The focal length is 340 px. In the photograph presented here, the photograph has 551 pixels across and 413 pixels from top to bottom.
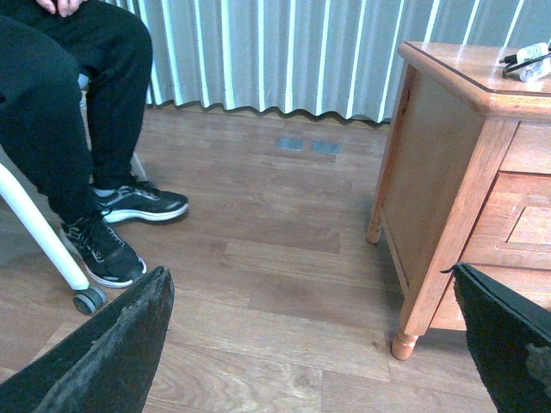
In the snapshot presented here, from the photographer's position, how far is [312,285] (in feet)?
2.74

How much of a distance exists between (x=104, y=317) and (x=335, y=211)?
106.5 cm

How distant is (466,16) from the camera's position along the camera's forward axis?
142.6 cm

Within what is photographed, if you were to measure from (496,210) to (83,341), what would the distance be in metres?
0.51

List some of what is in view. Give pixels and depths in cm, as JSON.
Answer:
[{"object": "charger", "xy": [534, 60], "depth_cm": 38.9}, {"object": "chair caster", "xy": [89, 299], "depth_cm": 72.9}]

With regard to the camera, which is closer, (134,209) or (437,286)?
(437,286)

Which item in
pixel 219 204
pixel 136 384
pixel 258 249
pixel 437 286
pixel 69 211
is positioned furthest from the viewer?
pixel 219 204

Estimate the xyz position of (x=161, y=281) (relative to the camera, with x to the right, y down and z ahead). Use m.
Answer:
(-0.030, 0.018, 0.090)

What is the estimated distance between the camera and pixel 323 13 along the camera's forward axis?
1546mm

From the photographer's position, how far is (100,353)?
0.07m

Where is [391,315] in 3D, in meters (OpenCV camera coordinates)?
(0.258, 0.231, 0.762)

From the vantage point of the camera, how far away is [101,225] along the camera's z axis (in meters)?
0.84

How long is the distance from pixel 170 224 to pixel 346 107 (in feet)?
3.88

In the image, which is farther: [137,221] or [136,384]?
[137,221]

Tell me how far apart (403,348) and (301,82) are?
1.44 m

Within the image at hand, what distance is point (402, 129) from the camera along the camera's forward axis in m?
0.75

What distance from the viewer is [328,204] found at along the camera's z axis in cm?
114.7

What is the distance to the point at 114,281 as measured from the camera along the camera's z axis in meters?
0.80
